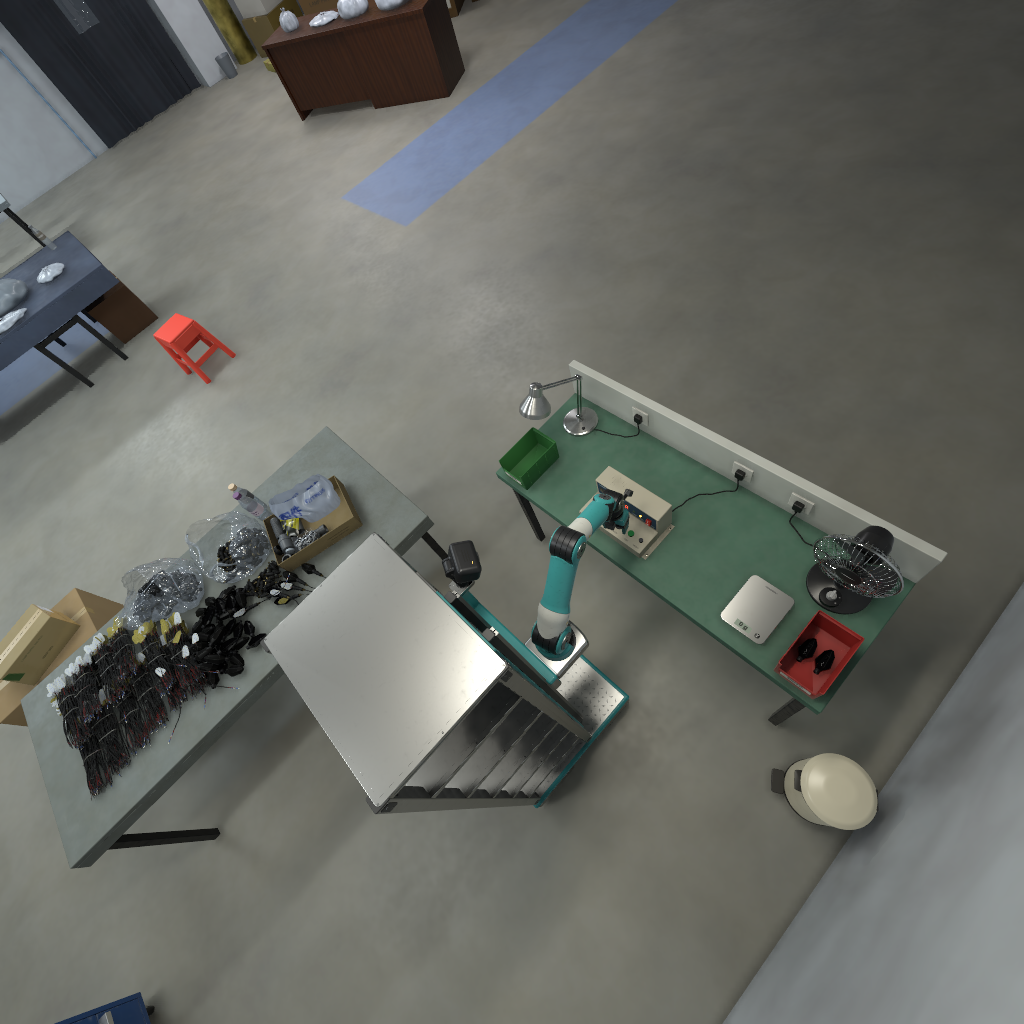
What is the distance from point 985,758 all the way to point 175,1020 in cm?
352.2

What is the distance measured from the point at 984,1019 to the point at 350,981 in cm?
240.8

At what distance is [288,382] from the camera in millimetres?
4444

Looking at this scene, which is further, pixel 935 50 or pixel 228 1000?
pixel 935 50

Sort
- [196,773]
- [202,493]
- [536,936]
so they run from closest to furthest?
[536,936] → [196,773] → [202,493]

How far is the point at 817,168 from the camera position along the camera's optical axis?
4034mm

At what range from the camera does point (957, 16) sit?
4494 mm

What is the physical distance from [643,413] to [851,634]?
3.731 feet

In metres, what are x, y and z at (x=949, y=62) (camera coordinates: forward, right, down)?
(4.232, 3.589, -3.687)

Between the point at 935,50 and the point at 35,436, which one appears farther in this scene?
the point at 35,436

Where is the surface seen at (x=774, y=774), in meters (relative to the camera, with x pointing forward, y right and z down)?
(2.237, 1.138, 1.138)

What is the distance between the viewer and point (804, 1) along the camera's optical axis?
5247 millimetres

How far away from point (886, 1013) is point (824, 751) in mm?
1221

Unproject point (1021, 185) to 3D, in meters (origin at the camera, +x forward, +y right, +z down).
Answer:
(3.455, 3.411, -2.186)

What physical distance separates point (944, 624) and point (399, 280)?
4662mm

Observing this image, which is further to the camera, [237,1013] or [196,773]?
[196,773]

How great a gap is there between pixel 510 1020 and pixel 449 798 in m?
1.544

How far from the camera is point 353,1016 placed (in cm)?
224.6

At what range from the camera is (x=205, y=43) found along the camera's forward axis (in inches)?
331.84

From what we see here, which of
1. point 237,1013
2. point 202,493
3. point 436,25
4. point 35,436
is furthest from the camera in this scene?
point 436,25

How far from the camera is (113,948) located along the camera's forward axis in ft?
8.623

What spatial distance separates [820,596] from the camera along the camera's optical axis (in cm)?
182.7

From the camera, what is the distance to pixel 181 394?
4760 millimetres
